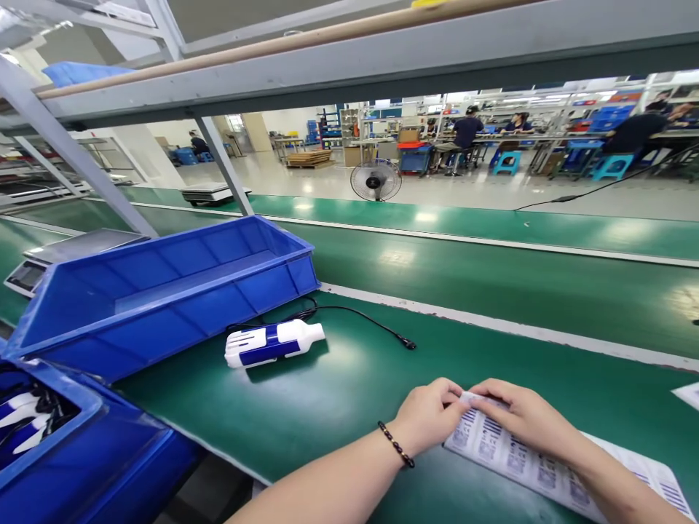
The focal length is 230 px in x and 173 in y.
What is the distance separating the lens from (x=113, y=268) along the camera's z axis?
601 millimetres

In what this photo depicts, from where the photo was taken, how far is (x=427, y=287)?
40.37 inches

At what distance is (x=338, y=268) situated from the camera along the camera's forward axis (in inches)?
50.72

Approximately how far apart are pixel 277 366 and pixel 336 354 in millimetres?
117

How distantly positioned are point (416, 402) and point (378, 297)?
0.989 feet

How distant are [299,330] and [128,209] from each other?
76.6cm

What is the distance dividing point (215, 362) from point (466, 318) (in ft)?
1.812

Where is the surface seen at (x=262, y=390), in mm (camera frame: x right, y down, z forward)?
(-155, 304, 404)

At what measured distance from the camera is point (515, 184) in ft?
15.452

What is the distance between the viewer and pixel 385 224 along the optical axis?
188.12 inches

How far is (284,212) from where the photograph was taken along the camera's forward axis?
18.884ft

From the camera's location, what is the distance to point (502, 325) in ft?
1.582

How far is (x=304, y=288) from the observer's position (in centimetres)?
58.9

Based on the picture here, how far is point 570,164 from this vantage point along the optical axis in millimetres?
3476

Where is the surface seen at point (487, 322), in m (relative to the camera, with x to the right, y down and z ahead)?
(0.302, 0.177, 0.491)

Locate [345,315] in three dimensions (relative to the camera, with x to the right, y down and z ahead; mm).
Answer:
(-9, 167, 528)
